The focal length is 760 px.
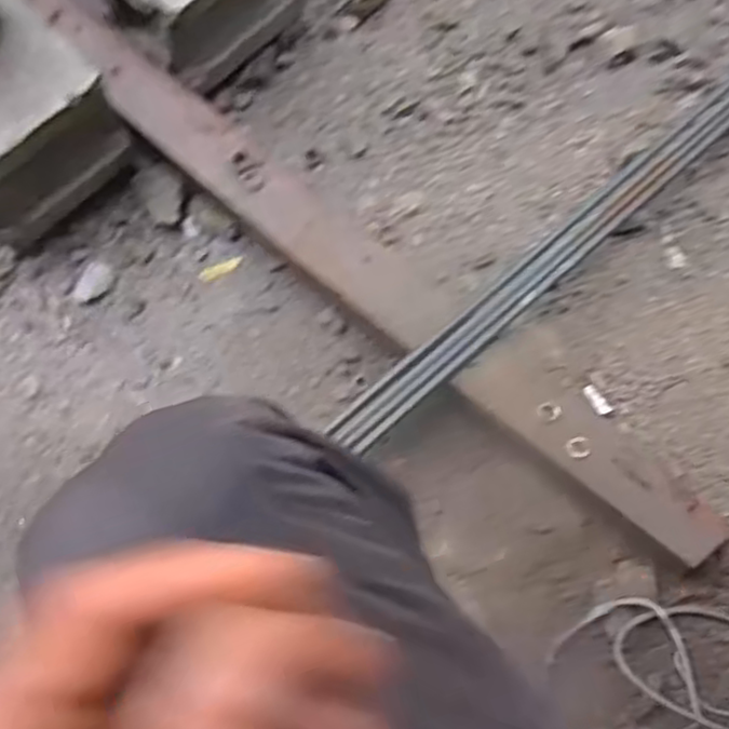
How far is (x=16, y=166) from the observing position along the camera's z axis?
2.709 feet

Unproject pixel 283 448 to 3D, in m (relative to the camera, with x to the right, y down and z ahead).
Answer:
(-0.031, 0.034, 0.295)

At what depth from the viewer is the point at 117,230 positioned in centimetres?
92.0

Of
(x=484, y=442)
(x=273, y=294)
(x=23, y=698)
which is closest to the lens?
(x=23, y=698)

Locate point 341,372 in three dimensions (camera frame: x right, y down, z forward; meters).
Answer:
(-0.025, 0.011, 0.850)

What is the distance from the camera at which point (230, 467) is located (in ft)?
0.904

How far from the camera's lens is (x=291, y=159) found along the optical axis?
946mm

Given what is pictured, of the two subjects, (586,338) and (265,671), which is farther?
(586,338)

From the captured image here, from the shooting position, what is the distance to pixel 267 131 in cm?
97.8

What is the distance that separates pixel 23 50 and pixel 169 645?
2.803 feet

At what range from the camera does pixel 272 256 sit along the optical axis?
90.2cm

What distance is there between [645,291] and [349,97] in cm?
43.1

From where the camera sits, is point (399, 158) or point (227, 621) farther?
point (399, 158)

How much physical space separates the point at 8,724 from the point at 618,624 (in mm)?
671

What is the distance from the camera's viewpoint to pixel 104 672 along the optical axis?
154 millimetres

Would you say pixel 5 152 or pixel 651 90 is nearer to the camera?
pixel 5 152

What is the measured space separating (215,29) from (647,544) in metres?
0.739

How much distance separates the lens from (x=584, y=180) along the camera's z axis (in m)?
0.929

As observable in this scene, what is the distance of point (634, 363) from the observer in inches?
33.09

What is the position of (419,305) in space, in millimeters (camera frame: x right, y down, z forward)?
(57, -58, 784)

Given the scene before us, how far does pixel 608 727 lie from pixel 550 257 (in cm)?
46.7

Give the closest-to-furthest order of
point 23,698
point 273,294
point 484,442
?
point 23,698, point 484,442, point 273,294

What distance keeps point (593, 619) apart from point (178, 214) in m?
0.648
